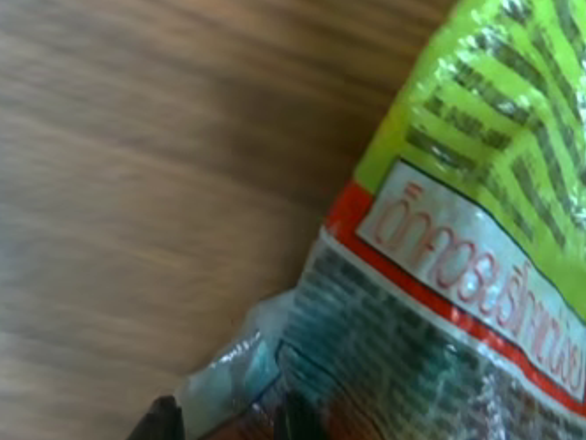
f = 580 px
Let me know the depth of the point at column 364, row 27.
I'd estimate 0.097 m.
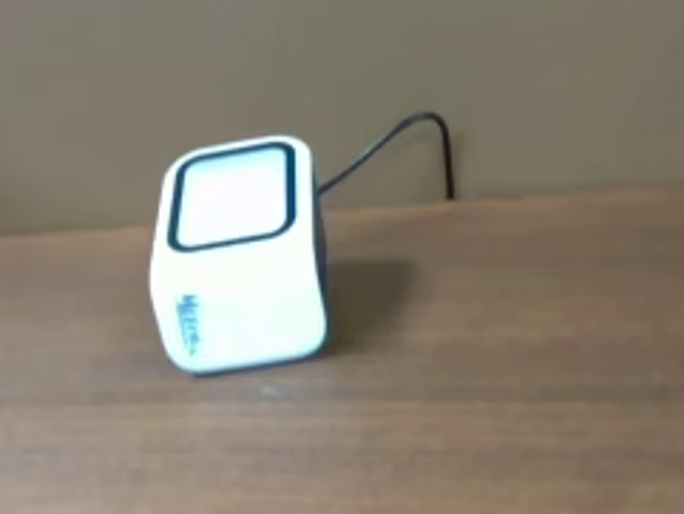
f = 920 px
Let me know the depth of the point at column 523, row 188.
I'd estimate 0.619 m.
